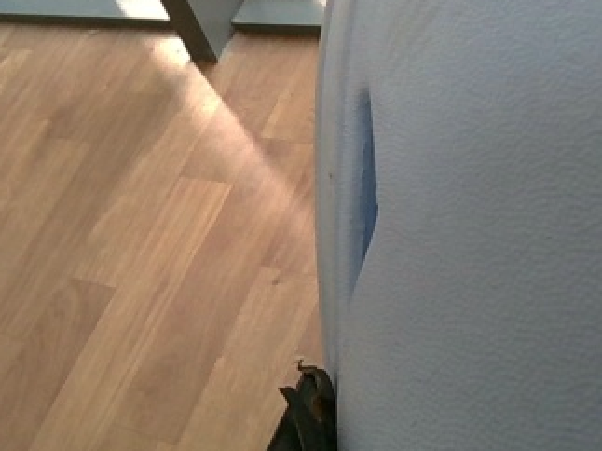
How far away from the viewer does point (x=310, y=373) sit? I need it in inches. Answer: Roughly 3.6 in.
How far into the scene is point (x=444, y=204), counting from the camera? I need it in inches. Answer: Looks like 2.8 in.
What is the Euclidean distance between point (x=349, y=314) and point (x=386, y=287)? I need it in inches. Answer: They're about 0.4 in apart.
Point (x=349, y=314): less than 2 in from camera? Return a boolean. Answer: false
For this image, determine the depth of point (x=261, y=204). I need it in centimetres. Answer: 110.7 cm or so.
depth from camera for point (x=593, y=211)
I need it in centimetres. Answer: Roughly 6.3 cm from the viewpoint.
